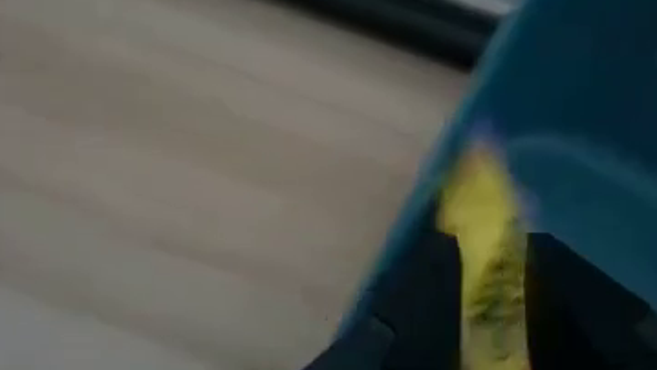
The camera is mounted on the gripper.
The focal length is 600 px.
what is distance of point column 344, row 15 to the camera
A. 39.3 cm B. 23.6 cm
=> B. 23.6 cm
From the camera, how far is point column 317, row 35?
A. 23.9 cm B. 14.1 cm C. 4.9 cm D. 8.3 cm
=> A. 23.9 cm
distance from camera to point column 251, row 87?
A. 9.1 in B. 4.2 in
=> A. 9.1 in
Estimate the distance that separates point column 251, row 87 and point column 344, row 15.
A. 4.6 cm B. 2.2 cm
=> A. 4.6 cm
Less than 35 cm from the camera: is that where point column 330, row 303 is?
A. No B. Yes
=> B. Yes
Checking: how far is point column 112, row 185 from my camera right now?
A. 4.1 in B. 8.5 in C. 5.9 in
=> B. 8.5 in
